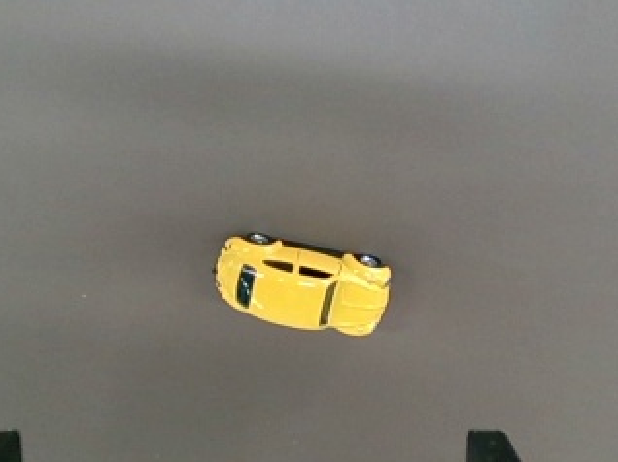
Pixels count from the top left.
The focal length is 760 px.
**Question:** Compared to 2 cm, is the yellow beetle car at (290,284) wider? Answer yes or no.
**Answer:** yes

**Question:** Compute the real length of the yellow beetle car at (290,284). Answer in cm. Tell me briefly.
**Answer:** About 10.6 cm.

